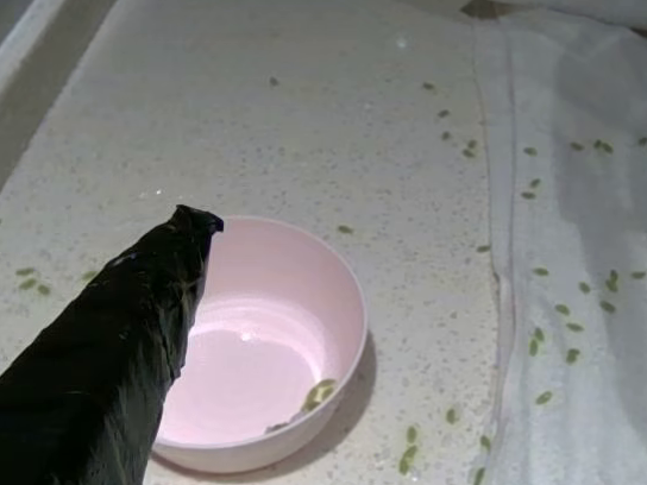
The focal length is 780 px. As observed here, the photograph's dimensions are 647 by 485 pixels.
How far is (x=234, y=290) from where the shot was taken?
0.41 m

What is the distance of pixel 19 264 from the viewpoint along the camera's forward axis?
1.419 feet

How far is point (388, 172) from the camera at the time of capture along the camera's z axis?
0.47 m

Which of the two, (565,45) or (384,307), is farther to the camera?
(565,45)

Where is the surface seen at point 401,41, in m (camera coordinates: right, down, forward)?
(0.058, -0.144, 0.568)

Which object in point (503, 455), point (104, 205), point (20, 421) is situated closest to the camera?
point (20, 421)

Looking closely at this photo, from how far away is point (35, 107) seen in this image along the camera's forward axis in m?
0.51

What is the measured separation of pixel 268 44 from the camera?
0.57m

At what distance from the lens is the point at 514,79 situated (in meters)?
0.53

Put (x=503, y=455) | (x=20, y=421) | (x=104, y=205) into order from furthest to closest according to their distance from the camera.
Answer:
(x=104, y=205), (x=503, y=455), (x=20, y=421)

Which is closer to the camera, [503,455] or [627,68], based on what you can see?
[503,455]

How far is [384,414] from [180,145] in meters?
0.23

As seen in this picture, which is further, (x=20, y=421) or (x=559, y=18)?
(x=559, y=18)

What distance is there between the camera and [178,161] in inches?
19.17

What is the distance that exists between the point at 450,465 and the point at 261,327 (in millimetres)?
119

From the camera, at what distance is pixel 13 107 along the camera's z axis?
1.601 feet

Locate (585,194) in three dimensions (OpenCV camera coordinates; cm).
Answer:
(15.4, -2.9, 44.4)

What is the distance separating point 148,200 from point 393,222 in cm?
14.2

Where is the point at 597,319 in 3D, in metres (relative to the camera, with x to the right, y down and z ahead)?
(0.138, 0.038, 0.376)

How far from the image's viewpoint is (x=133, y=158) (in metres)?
0.49

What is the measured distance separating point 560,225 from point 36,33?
344 mm

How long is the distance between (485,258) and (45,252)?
9.35 inches
